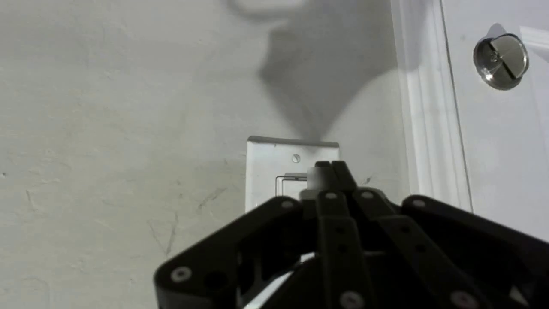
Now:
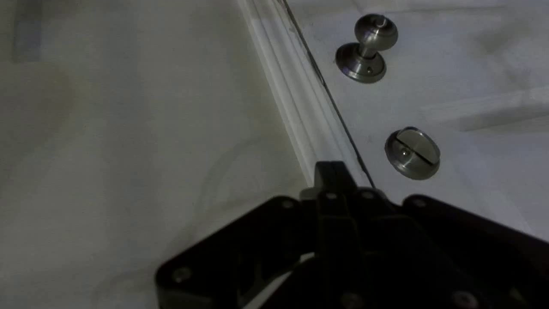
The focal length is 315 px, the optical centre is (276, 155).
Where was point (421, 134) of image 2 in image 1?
[518, 41]
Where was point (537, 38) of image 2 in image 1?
out of view
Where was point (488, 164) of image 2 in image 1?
out of view
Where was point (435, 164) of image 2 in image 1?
[517, 78]
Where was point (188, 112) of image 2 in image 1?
out of view
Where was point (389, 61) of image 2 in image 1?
out of view
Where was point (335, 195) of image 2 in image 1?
on the gripper
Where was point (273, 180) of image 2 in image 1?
[366, 40]
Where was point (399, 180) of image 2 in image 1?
[477, 82]
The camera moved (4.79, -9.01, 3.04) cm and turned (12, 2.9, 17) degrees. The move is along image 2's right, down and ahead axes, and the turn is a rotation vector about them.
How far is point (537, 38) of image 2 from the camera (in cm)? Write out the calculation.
In image 1: out of view, so can't triangulate
Depth by eye: about 52.1 cm
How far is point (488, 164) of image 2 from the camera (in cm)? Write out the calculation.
In image 1: out of view, so can't triangulate
Depth by eye: about 37.6 cm
